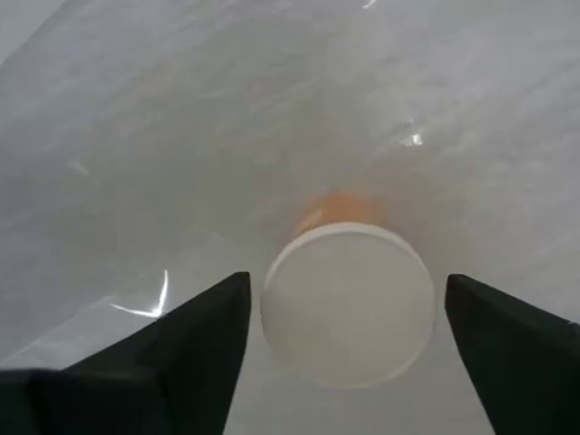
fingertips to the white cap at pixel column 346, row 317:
11 millimeters
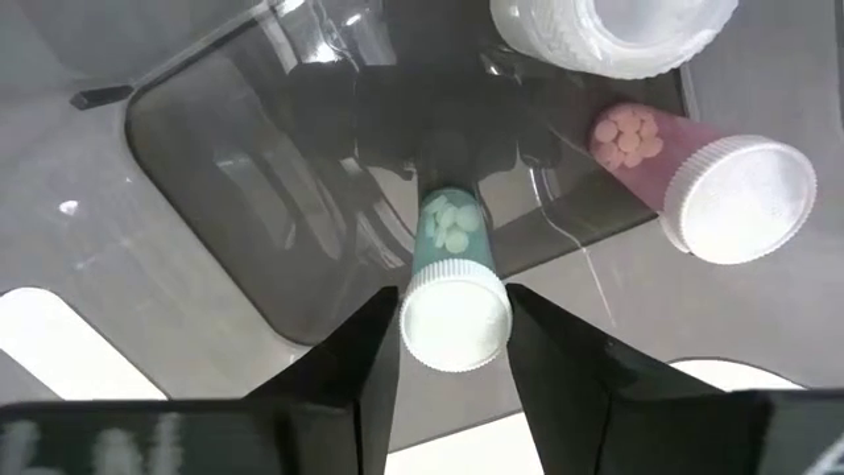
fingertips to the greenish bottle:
20 millimeters
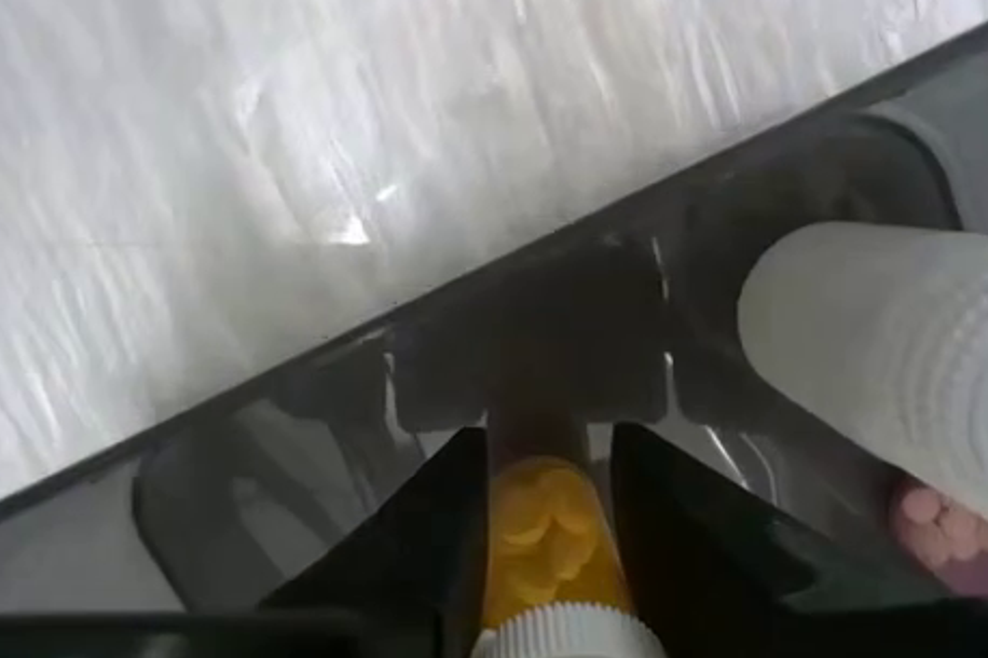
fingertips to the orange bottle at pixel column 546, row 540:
23 millimeters
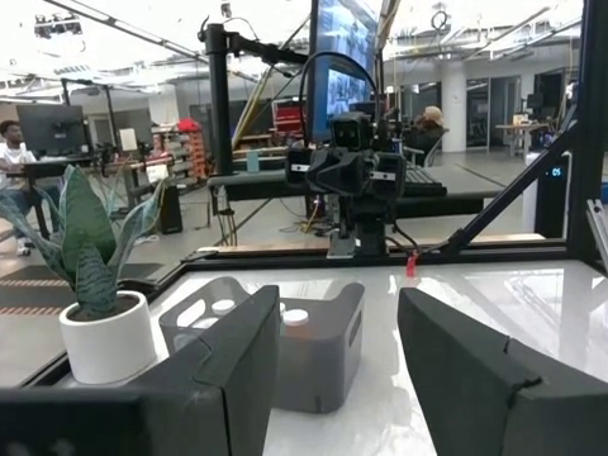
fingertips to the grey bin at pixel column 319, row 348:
246 millimeters
